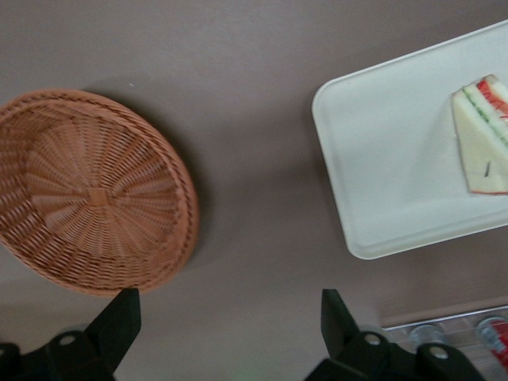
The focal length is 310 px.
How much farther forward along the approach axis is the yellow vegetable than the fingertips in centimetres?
I don't see any yellow vegetable in this image.

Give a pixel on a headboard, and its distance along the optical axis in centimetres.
No headboard in view, so I can't say.

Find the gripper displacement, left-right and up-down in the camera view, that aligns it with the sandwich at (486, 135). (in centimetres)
27.9 cm right and 8.8 cm up.

